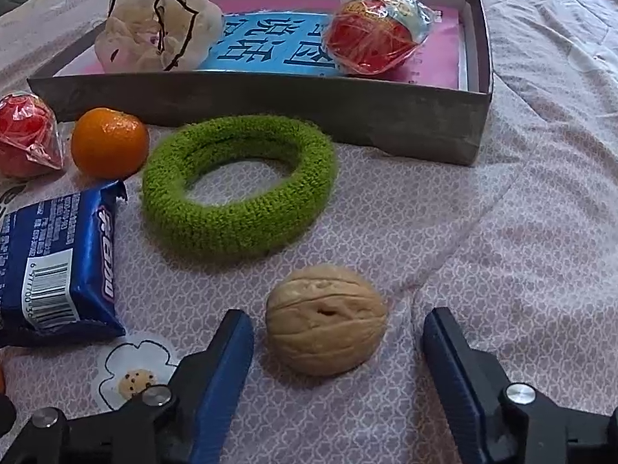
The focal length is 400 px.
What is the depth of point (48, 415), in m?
0.060
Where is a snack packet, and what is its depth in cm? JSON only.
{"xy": [53, 265], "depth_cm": 11.1}
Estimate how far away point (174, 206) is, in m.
0.128
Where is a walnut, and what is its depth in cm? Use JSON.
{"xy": [326, 320], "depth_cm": 10.2}
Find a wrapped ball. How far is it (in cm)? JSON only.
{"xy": [377, 32], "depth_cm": 18.7}
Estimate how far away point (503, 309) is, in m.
0.122
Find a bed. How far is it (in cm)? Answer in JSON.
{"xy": [571, 216], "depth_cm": 15.0}
